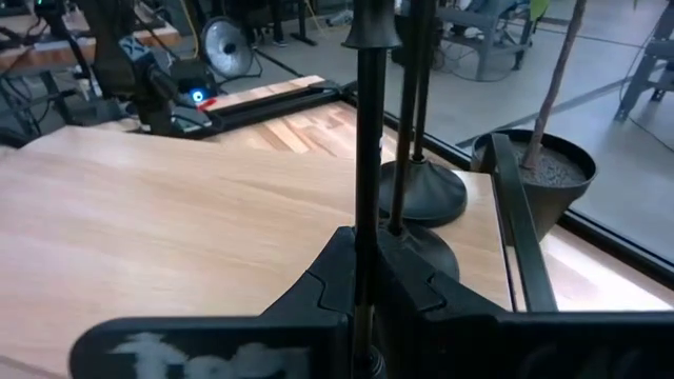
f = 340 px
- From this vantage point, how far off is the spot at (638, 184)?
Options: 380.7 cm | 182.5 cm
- 182.5 cm
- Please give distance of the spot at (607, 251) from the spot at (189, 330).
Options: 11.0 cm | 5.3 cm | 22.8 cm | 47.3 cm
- 47.3 cm
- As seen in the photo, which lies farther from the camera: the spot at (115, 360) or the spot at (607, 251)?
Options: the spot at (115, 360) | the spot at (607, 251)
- the spot at (607, 251)
